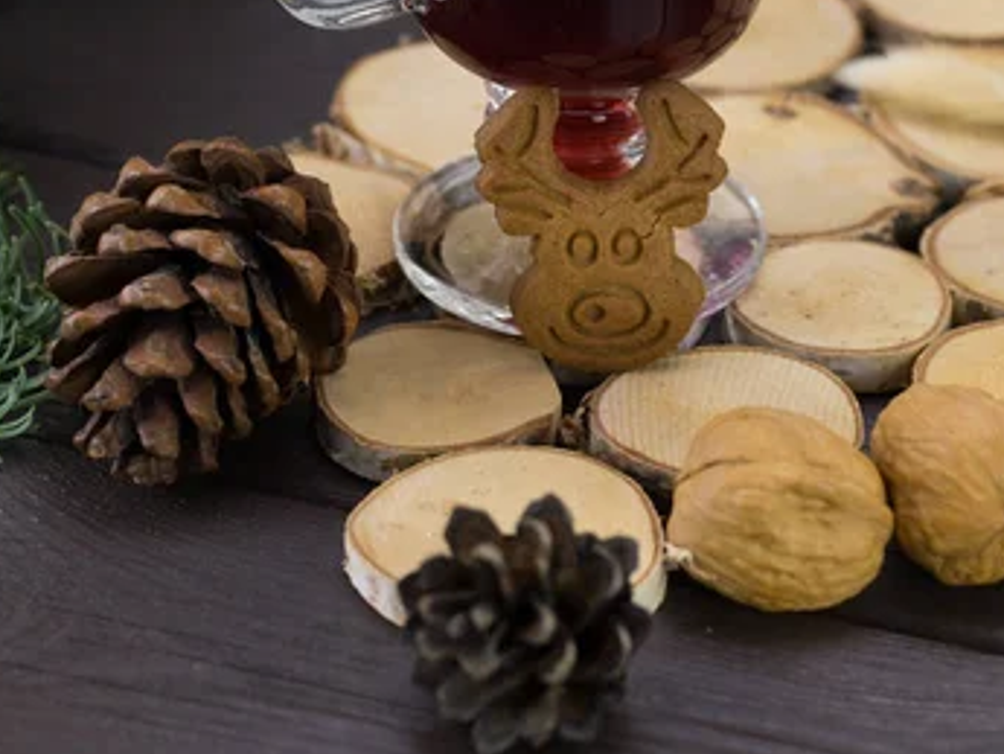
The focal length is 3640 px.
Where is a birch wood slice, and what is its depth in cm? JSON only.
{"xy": [504, 499], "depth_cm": 58.8}
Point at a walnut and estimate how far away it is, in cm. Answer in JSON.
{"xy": [778, 510], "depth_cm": 57.7}
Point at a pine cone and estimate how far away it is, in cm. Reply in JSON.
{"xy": [199, 304], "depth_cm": 59.6}
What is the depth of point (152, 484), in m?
0.61
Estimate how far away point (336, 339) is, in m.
0.61
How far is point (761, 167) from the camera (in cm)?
68.2
